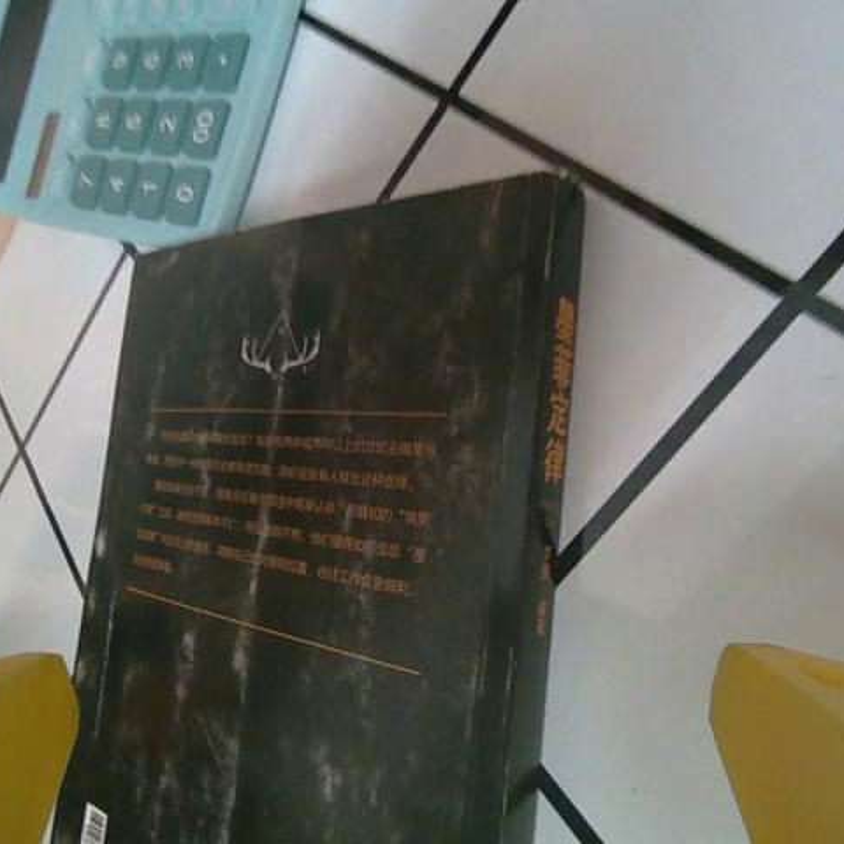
You're looking through the wrist camera. How would you move to aim straight at the light-blue calculator located at (122, 106)?
1: left by 3.6 in; down by 2.6 in
2: left by 3.6 in; up by 2.6 in
3: right by 3.6 in; up by 2.6 in
4: right by 3.6 in; down by 2.6 in
2
Distance of the light-blue calculator located at (122, 106) from the lens?
1: 9.5 in
2: 16.0 in
3: 5.6 in
1
